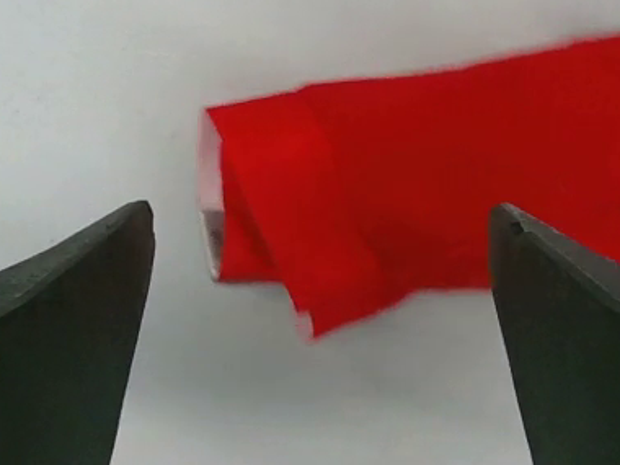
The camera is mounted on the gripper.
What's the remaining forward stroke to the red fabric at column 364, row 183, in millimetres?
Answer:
It's 60 millimetres.
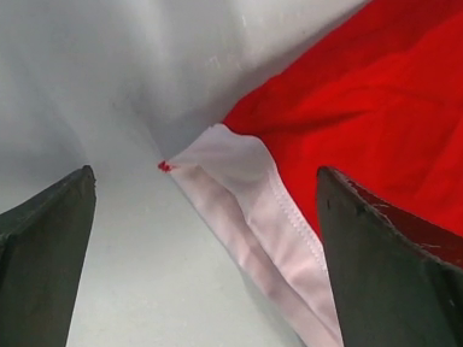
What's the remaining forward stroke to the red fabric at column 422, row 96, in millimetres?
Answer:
It's 43 millimetres.
